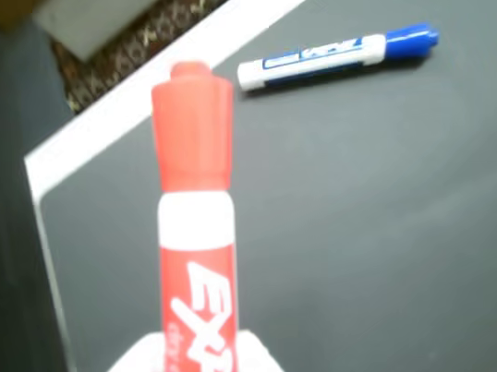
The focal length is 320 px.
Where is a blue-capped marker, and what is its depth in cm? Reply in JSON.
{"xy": [336, 47], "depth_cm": 21.0}
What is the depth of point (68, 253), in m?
0.300
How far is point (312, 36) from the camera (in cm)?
23.2
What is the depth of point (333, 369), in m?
0.183
